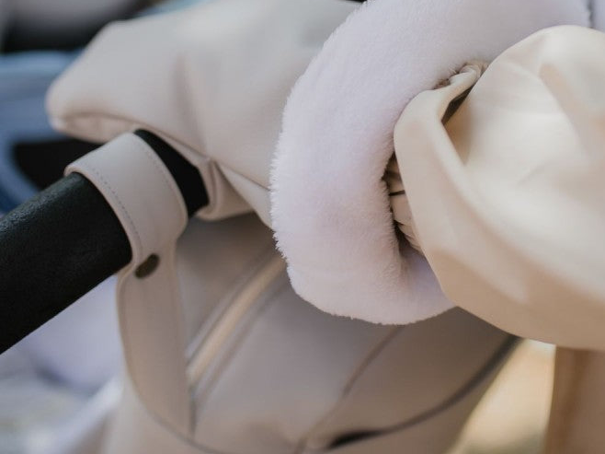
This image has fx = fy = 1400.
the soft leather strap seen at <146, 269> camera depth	69.3 centimetres
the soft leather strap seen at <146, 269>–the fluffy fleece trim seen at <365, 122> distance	15.1 centimetres
